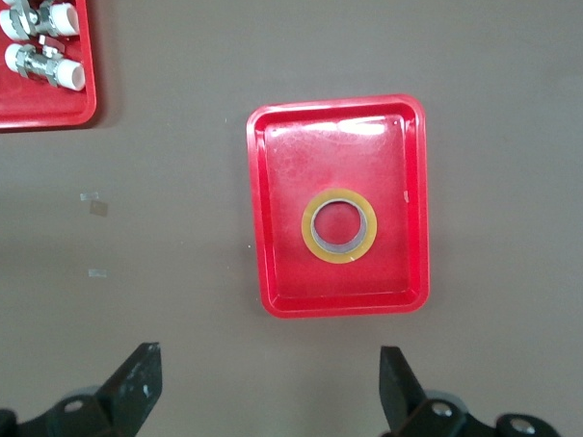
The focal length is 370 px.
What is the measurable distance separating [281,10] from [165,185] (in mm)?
327

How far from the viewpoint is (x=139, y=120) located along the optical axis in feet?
1.960

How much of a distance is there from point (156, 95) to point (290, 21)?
0.237 meters

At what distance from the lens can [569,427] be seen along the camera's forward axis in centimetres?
61.8

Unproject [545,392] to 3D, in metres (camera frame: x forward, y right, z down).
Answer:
(0.612, 0.427, 0.292)

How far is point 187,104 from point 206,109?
32mm

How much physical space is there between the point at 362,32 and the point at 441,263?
1.245 ft

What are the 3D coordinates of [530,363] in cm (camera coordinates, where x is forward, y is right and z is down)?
(60.8, 39.8, 24.2)

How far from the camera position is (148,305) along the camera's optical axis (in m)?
0.642

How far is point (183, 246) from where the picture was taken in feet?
2.042

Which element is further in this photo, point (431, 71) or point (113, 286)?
point (113, 286)

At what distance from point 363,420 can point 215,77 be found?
2.050ft

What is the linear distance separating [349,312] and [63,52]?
60.4cm

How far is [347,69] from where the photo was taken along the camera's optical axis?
564mm

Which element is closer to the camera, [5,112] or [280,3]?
[280,3]

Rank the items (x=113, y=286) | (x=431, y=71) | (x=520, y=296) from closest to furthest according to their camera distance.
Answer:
(x=431, y=71)
(x=520, y=296)
(x=113, y=286)

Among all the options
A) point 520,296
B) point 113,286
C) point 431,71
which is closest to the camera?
point 431,71

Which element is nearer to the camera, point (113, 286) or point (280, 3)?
point (280, 3)

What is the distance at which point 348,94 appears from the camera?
22.42 inches

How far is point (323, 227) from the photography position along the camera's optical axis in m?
0.602

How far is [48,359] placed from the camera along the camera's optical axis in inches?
26.35

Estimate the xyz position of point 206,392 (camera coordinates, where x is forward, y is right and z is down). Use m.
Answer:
(0.657, -0.150, 0.307)

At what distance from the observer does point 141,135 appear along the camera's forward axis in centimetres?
60.1
